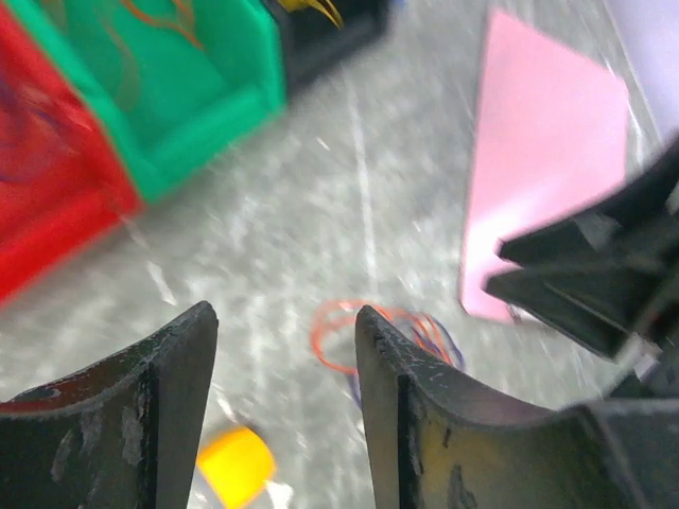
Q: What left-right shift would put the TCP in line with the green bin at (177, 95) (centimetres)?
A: left 9 centimetres
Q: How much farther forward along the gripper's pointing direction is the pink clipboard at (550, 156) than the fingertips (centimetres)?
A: 30 centimetres
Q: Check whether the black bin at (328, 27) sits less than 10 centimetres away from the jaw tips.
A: no
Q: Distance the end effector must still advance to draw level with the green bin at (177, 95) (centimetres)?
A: 21 centimetres
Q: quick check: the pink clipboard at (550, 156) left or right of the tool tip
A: right
